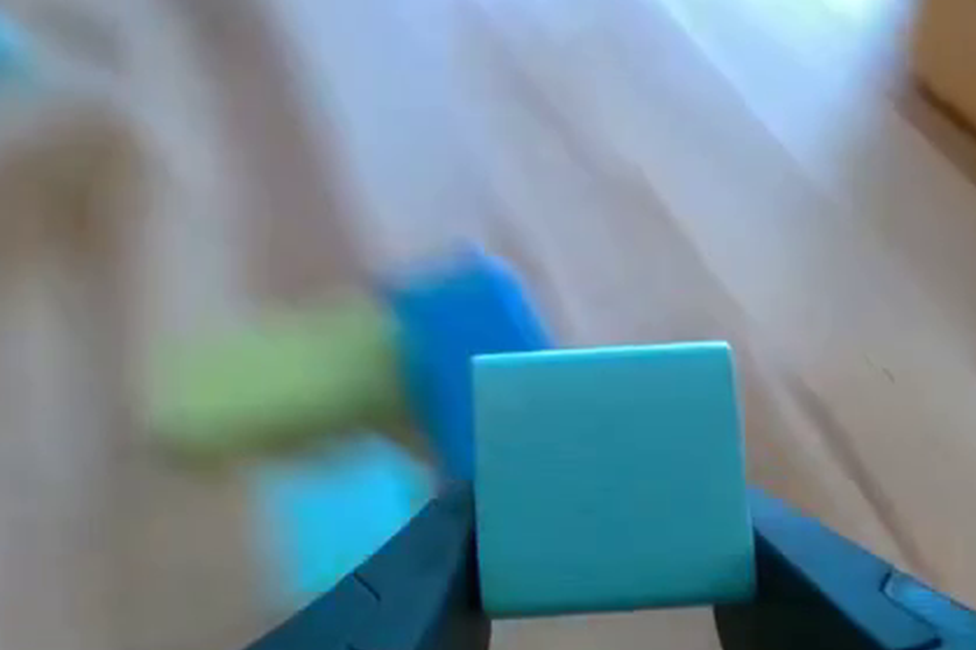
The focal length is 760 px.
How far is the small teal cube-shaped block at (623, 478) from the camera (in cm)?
8.2
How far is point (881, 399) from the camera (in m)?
0.20
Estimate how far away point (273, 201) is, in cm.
24.6
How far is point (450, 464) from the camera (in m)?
0.16
